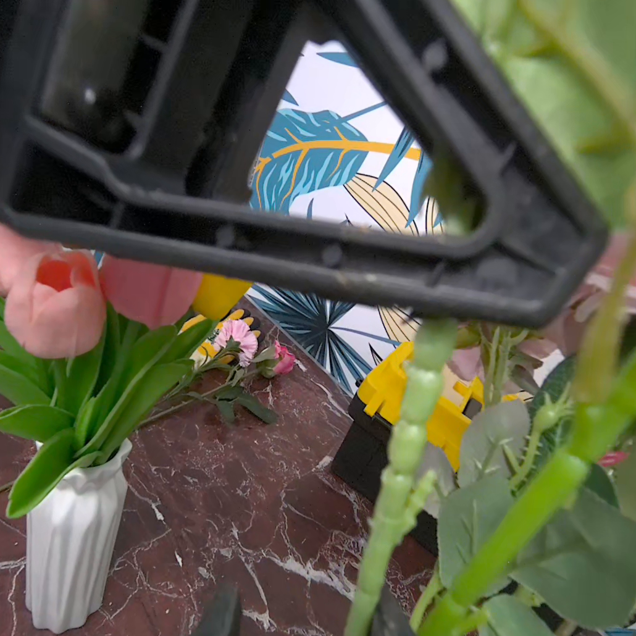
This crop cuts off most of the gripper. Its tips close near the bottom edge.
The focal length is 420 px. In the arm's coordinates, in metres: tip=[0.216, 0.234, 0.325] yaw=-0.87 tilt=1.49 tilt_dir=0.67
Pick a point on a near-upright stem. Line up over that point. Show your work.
Near-upright stem: pixel (412, 398)
Spot straight below the gripper: (302, 602)
Error right in the picture ≈ -0.003 m
Error up in the picture ≈ 0.001 m
Picture right, in the arm's axes = (cos(yaw), sin(yaw)) = (cos(-0.87), sin(-0.87)) = (0.645, -0.764)
Picture up, in the arm's axes = (-sin(yaw), cos(yaw)) = (0.764, 0.645)
Move = error right * picture right + error up * picture up = -0.003 * (0.645, -0.764) + 0.001 * (0.764, 0.645) = (-0.001, 0.003) m
Goal = tip + move = (0.216, 0.234) + (-0.001, 0.003) = (0.215, 0.237) m
Distance to move = sqrt((-0.001)^2 + 0.003^2) = 0.003 m
Lined up before the move (within 0.02 m)? 0.003 < 0.02, so yes
